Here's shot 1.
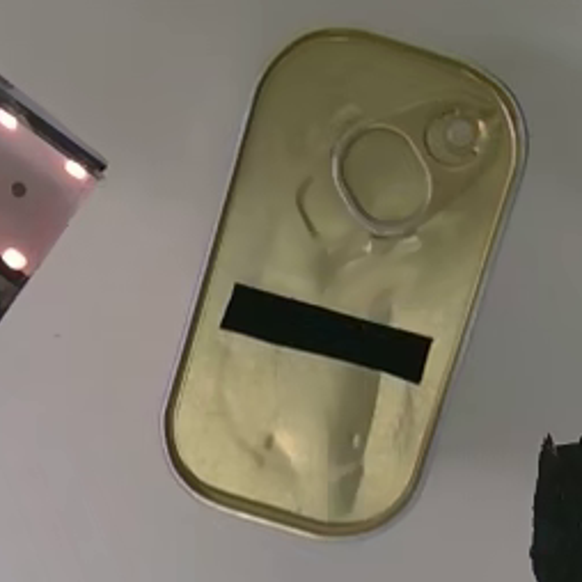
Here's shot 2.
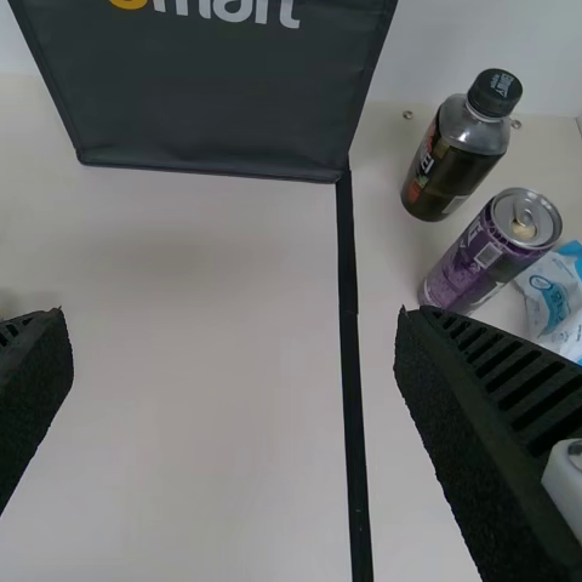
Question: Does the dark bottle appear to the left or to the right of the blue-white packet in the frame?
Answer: left

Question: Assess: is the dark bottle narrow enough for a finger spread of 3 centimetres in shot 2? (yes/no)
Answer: no

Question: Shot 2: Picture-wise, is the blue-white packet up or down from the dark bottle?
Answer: down

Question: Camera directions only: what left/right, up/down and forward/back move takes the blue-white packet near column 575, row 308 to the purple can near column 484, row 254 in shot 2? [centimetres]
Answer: left by 11.0 centimetres; up by 4.4 centimetres; back by 5.8 centimetres

